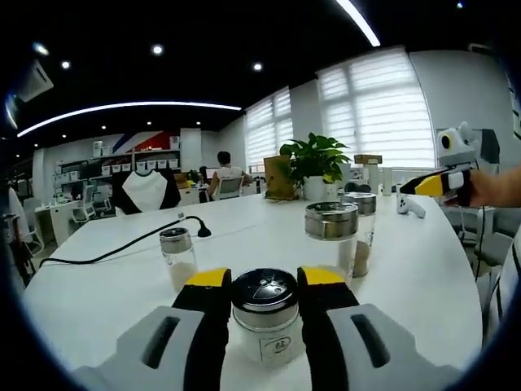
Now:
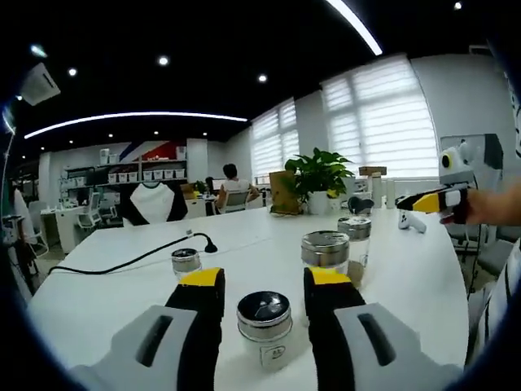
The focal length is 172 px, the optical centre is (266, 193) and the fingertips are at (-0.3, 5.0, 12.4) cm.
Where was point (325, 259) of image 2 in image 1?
[332, 229]
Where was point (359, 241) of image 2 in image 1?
[364, 216]
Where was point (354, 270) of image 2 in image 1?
[359, 249]
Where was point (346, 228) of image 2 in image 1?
[350, 201]
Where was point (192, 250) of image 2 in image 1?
[182, 229]
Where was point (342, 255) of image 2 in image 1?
[352, 225]
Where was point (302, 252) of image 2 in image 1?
[306, 222]
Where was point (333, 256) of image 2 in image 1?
[341, 226]
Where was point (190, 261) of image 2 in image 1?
[180, 240]
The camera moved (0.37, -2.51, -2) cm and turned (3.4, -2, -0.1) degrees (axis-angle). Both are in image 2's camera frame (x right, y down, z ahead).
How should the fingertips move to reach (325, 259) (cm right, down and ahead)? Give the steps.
Match in image 1: (332, 229)
Lens distortion: too large to triangulate
Depth ≈ 15.2 cm
Right of the camera ≈ 5.8 cm
Down from the camera ≈ 6.4 cm
Offset = (right, down, depth) - fingertips = (5.8, 6.4, 15.2) - (-0.3, 5.0, 12.4) = (6.1, 1.4, 2.8) cm
Between the fingers? no
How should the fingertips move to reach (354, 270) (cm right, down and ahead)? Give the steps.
Match in image 1: (359, 249)
Lens distortion: too large to triangulate
Depth ≈ 21.2 cm
Right of the camera ≈ 13.1 cm
Down from the camera ≈ 11.3 cm
Offset = (right, down, depth) - fingertips = (13.1, 11.3, 21.2) - (-0.3, 5.0, 12.4) = (13.4, 6.3, 8.8) cm
Between the fingers? no
